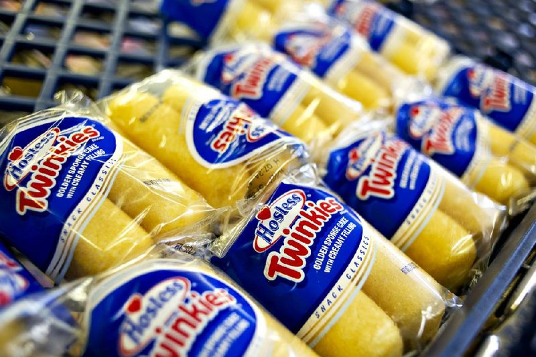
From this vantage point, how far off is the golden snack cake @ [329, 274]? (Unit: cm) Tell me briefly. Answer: Seen from the camera, the golden snack cake @ [329, 274] lies at a depth of 26 cm.
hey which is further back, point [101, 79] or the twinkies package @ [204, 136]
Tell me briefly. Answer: Depth comparison of point [101, 79] and the twinkies package @ [204, 136]: the farther is point [101, 79].
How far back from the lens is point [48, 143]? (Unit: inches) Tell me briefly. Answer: The estimated depth of point [48, 143] from the camera is 11 in.
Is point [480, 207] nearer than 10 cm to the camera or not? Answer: No
